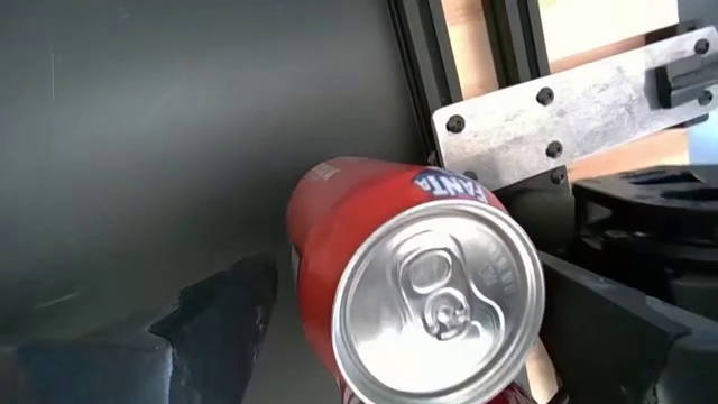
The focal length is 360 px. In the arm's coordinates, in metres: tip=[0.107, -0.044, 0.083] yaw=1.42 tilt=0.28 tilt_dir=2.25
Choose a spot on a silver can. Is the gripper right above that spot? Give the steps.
Silver can: pixel (438, 312)
Going straight down, the gripper lands at: (399, 265)
Offset right in the picture ≈ 0.000 m
Offset up in the picture ≈ -0.002 m
Picture right, in the arm's axes = (cos(yaw), sin(yaw)) = (cos(1.42), sin(1.42)) = (0.150, 0.989)
Picture up, in the arm's axes = (-sin(yaw), cos(yaw)) = (-0.989, 0.150)
Move = offset right * picture right + offset up * picture up = 0.000 * (0.150, 0.989) + (-0.002) * (-0.989, 0.150) = (0.002, 0.000) m
Target = tip + move = (0.107, -0.044) + (0.002, 0.000) = (0.109, -0.044) m
Length of the move = sqrt(0.002^2 + 0.000^2) = 0.002 m
Lined up (within 0.02 m)? 0.002 < 0.02, so yes
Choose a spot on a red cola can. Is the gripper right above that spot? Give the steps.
Red cola can: pixel (420, 275)
Going straight down, the gripper lands at: (399, 265)
Offset right in the picture ≈ -0.004 m
Offset up in the picture ≈ 0.007 m (as if seen from straight overhead; perspective puts the point's pixel below the landing spot)
Picture right, in the arm's axes = (cos(yaw), sin(yaw)) = (cos(1.42), sin(1.42)) = (0.150, 0.989)
Picture up, in the arm's axes = (-sin(yaw), cos(yaw)) = (-0.989, 0.150)
Move = offset right * picture right + offset up * picture up = -0.004 * (0.150, 0.989) + 0.007 * (-0.989, 0.150) = (-0.008, -0.003) m
Target = tip + move = (0.107, -0.044) + (-0.008, -0.003) = (0.099, -0.047) m
Length of the move = sqrt((-0.008)^2 + (-0.003)^2) = 0.009 m
Lined up (within 0.02 m)? 0.009 < 0.02, so yes
